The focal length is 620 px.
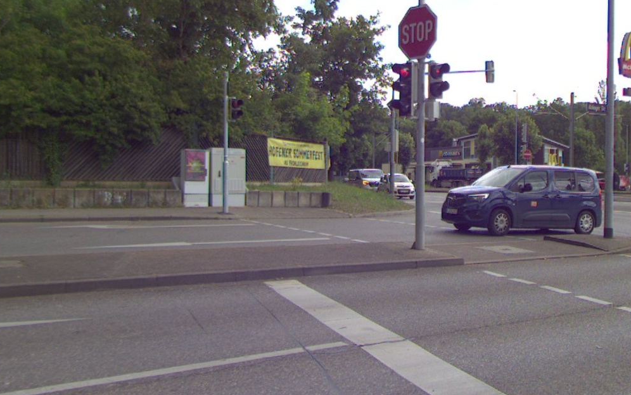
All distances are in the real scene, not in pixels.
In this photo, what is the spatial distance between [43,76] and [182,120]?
161 inches

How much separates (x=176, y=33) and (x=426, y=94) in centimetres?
1423

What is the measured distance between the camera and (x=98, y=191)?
18.5 meters

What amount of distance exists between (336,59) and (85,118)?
2595 cm

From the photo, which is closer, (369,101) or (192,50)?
(192,50)

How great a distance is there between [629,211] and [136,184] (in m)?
17.1

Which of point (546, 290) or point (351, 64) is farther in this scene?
point (351, 64)

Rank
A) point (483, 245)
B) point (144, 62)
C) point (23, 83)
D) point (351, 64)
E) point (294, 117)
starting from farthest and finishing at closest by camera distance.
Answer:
point (351, 64) → point (294, 117) → point (144, 62) → point (23, 83) → point (483, 245)

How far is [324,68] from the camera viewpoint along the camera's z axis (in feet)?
131

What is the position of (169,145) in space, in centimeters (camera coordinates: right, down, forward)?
(-464, -162, 2078)

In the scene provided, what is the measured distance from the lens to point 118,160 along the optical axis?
20.0 metres

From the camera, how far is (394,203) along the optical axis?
23.8 meters

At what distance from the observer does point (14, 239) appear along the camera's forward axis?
11.8m

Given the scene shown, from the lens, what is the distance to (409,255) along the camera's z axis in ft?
33.1

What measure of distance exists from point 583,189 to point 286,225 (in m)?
7.80

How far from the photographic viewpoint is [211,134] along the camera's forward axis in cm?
2089

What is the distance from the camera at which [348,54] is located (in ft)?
129

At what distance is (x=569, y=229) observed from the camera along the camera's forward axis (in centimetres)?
1395

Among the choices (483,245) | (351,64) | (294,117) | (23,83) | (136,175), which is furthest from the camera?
(351,64)

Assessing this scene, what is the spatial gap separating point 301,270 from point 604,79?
875 centimetres

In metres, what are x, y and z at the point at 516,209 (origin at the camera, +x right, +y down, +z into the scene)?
(5.03, 0.29, 15.12)

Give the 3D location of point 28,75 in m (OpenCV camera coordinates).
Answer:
(-8.04, -3.35, 18.73)

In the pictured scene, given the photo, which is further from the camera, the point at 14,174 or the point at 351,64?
the point at 351,64
